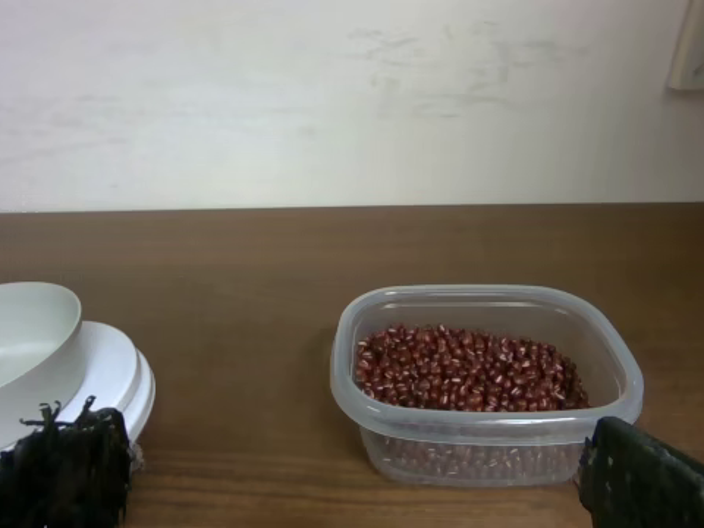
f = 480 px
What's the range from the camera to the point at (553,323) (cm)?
30.5 cm
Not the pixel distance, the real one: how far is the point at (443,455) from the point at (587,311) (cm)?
12.6 cm
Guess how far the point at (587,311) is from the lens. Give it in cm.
28.7 cm
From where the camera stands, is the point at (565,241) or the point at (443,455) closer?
the point at (443,455)
